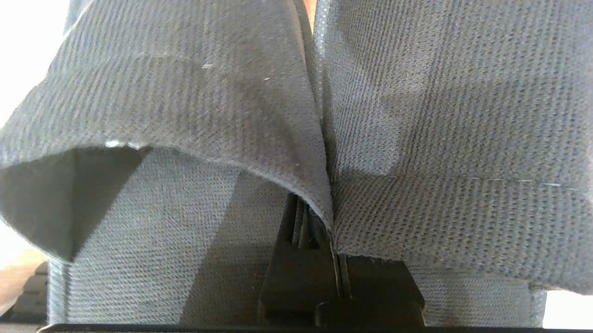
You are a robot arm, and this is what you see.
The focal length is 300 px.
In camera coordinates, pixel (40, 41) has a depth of 364 millimetres.
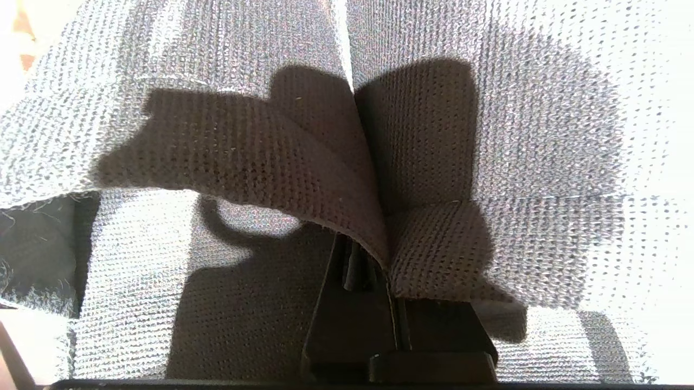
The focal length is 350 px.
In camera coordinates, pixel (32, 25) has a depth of 406 millimetres.
